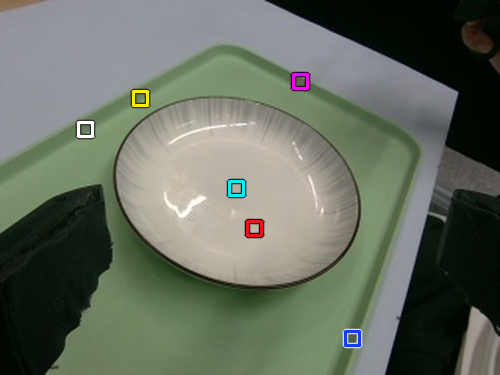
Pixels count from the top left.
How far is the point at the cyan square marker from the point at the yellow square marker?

0.136m.

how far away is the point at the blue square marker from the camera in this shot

0.219m.

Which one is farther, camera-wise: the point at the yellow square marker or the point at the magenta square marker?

The point at the magenta square marker.

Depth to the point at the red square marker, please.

0.250m.

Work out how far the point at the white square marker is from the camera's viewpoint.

0.278m.

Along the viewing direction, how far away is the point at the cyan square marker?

0.270m.

